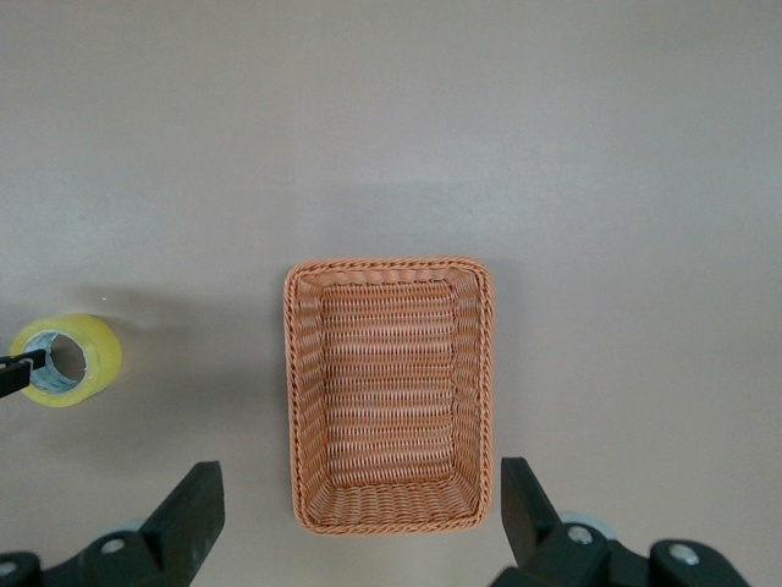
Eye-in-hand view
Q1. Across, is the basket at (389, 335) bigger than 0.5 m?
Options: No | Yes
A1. No

